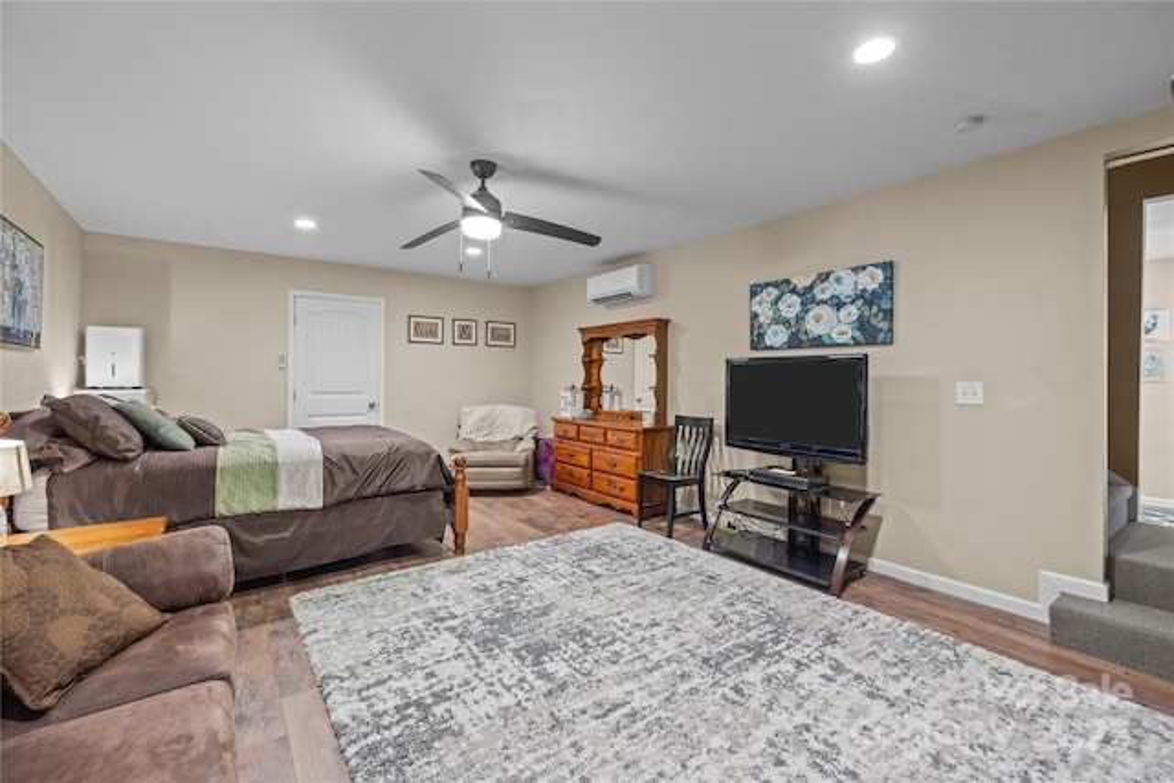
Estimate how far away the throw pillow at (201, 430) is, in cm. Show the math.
Opposite edges: (185, 414), (219, 446)
Real span ~ 29.0 cm
Span in pixels = sqrt((219 - 185)**2 + (446 - 414)**2) = 47 px
Focal length ~ 520 px
Distance = focal length * real span / span in pixels = 520 * 29.0 / 47 = 320.9 cm
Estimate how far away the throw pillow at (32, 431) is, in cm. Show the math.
Opposite edges: (6, 427), (45, 463)
Real span ~ 24.8 cm
Span in pixels = sqrt((45 - 6)**2 + (463 - 427)**2) = 53 px
Distance = focal length * real span / span in pixels = 520 * 24.8 / 53 = 243.3 cm
